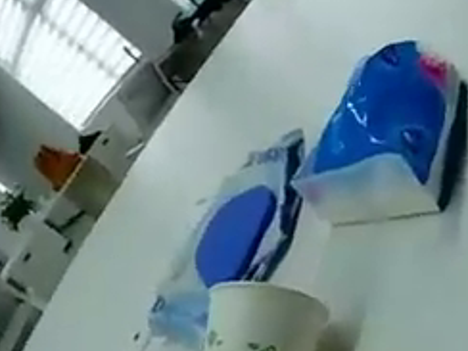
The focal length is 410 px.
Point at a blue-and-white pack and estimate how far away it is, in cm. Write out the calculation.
Position in the image: (242, 236)
Edge pixels: (176, 342), (302, 140)
Size in the image = √((302 − 176)² + (342 − 140)²) = 238 px
Physical size ≈ 22.3 cm
Distance from the camera = focal length × physical size / size in the image = 410 × 22.3 / 238 = 38.4 cm
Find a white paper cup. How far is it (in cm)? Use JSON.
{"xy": [263, 328], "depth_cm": 20.6}
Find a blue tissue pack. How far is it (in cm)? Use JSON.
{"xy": [386, 156], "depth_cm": 22.5}
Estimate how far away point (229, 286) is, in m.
0.22
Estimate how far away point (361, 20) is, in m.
0.54
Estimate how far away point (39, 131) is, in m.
5.20
